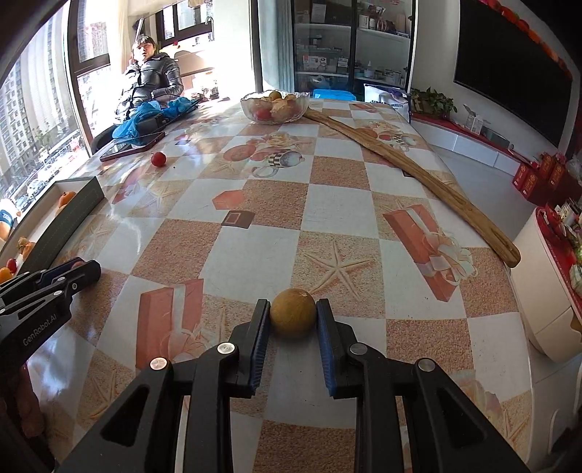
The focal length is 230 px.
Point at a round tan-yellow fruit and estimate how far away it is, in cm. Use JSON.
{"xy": [294, 314], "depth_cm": 10.3}
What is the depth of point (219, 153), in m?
0.269
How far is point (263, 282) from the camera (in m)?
0.143
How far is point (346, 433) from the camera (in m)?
0.081
